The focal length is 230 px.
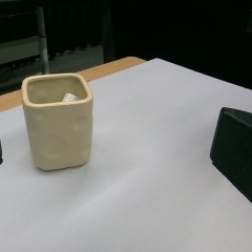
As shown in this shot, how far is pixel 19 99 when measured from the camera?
0.480 meters

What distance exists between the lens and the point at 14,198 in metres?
0.263

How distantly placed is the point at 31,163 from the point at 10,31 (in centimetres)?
207.9

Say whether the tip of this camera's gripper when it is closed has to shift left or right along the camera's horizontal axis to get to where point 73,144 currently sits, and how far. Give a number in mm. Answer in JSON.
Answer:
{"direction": "left", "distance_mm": 54}

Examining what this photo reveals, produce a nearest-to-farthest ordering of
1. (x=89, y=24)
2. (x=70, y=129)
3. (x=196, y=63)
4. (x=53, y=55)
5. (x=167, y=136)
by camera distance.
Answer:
(x=70, y=129) → (x=167, y=136) → (x=196, y=63) → (x=53, y=55) → (x=89, y=24)

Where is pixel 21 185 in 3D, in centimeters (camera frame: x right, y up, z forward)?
(-13.6, -7.8, 28.0)

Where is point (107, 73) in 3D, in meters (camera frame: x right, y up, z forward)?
(-0.052, 0.142, 0.623)

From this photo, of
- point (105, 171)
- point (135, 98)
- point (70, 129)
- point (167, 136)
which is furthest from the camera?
point (135, 98)

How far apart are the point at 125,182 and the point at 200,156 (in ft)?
0.423

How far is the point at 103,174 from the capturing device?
1.024ft

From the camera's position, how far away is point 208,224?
0.885 feet

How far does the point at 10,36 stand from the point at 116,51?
1103 millimetres

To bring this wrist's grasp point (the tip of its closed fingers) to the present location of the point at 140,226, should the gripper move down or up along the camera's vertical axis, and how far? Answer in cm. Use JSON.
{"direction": "down", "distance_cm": 11.5}

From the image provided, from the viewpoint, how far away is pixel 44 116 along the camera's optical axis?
0.808 ft

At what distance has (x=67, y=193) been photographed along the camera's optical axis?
279 mm

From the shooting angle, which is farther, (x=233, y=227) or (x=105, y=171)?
(x=105, y=171)

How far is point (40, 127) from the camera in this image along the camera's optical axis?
0.831ft

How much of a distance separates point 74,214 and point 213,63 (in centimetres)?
101.9

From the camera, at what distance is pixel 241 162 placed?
0.087m

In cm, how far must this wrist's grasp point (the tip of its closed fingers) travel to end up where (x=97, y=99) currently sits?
38.2

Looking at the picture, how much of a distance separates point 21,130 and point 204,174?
0.963 feet

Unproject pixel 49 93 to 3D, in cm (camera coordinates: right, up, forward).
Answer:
(-10.8, 4.7, 31.2)

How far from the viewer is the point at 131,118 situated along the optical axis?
0.435 meters

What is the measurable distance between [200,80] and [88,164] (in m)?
0.400

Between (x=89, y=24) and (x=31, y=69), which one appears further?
(x=89, y=24)

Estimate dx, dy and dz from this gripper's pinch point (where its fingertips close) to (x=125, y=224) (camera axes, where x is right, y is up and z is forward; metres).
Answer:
(0.011, -0.114, 0.150)

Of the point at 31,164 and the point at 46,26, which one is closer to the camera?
the point at 31,164
